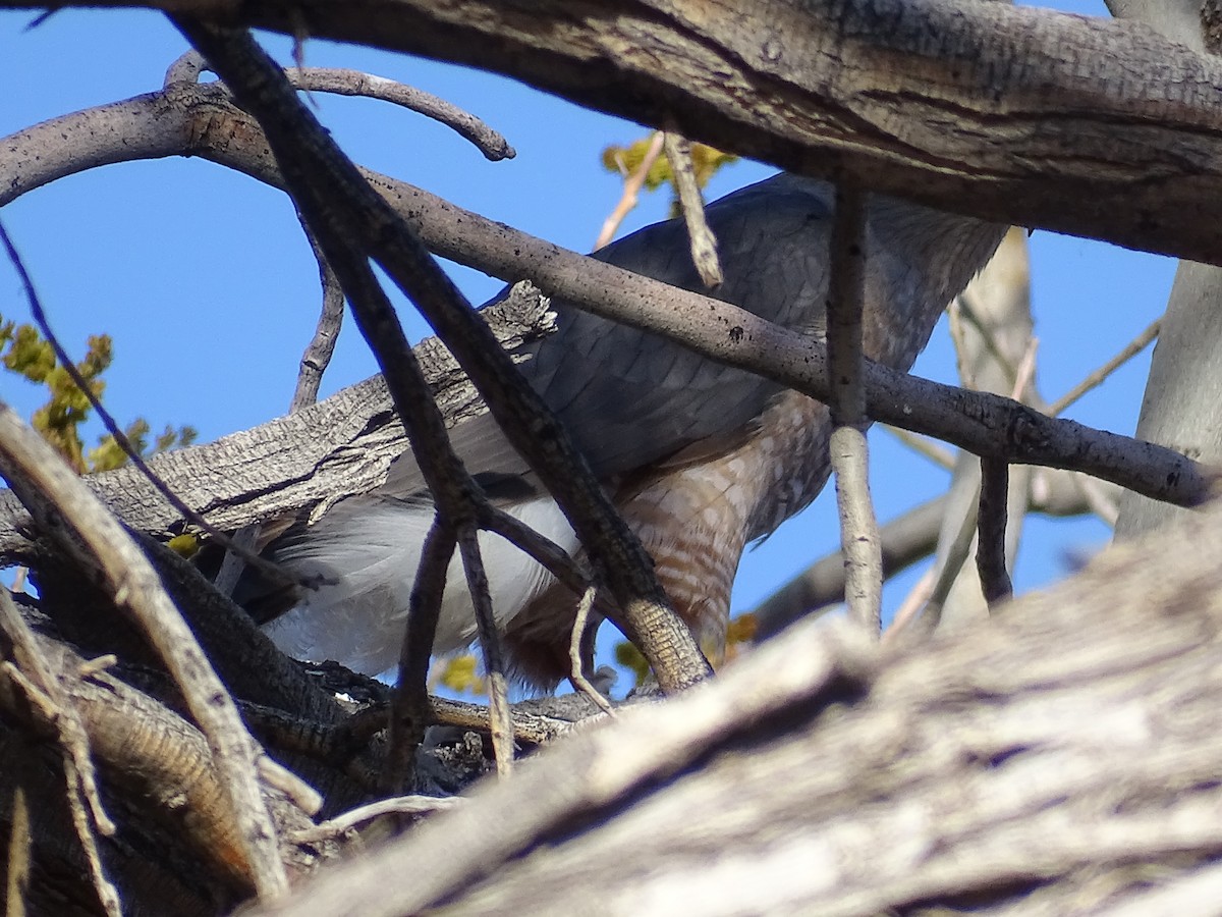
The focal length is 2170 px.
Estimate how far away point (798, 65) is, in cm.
41.0
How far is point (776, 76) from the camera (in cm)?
41.0
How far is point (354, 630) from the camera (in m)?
0.78
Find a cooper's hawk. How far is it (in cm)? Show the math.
Position in the image: (643, 430)
Edge pixels: (307, 656), (960, 216)
Size in pixels = √((960 - 307)² + (656 - 216)²) = 787 px
Real size ≈ 28.0 cm
Distance from the camera = focal length × real size / size in pixels = 2170 × 28.0 / 787 = 77.2 cm
